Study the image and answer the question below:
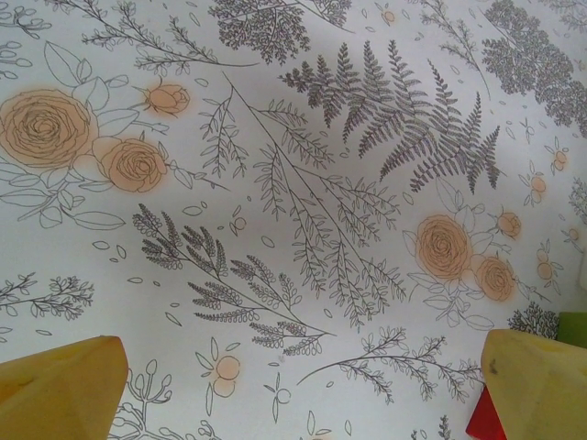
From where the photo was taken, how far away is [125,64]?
179 mm

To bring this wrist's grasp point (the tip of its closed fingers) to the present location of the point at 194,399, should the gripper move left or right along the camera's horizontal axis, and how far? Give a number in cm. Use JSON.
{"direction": "left", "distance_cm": 4.6}

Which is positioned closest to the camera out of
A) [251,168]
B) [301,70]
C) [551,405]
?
[551,405]

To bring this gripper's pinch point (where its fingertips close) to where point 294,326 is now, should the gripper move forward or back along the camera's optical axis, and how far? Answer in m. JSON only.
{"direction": "forward", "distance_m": 0.082}

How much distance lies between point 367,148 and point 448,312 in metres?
0.106

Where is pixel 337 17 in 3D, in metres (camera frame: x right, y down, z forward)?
(0.027, -0.131, 0.229)

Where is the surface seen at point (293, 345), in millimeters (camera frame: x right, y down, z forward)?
(-2, 61, 173)

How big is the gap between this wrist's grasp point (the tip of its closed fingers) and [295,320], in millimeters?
84

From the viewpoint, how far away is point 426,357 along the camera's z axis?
0.193 metres

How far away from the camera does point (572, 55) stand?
29.8cm

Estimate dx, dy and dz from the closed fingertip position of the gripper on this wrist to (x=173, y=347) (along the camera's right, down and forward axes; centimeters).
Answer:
(-5.6, 2.2, 6.3)

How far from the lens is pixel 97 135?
16.8cm

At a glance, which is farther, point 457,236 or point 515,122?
point 515,122

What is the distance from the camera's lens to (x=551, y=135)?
10.50 inches

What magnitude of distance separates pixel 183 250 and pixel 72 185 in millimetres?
57

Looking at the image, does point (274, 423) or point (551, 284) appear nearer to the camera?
point (274, 423)

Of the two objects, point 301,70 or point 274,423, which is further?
point 301,70

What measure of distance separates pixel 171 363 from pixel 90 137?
0.362 ft

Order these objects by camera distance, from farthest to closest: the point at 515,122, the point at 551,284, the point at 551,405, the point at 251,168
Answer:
the point at 515,122 → the point at 551,284 → the point at 251,168 → the point at 551,405

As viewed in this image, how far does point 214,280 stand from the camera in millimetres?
169

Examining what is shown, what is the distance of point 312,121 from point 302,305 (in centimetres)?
10.3

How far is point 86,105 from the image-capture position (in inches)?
6.65

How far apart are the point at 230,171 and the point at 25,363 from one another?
124 millimetres

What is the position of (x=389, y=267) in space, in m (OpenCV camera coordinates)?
(0.052, 0.026, 0.199)

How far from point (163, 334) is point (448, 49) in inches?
10.19

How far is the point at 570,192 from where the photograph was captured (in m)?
0.258

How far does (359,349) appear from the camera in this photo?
0.183 metres
